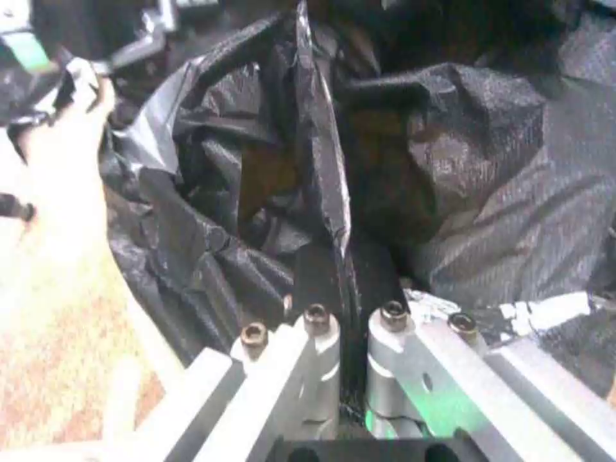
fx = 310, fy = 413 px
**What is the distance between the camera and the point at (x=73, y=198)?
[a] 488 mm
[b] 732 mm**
[b]

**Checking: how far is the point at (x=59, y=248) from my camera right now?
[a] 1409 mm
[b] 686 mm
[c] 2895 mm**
[b]

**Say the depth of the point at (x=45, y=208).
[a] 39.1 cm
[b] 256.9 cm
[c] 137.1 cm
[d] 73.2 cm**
[d]

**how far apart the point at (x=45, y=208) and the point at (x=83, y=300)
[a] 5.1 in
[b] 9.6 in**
[b]

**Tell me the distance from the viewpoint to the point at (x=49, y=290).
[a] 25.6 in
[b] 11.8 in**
[a]

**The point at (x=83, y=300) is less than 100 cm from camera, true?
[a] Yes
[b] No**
[a]

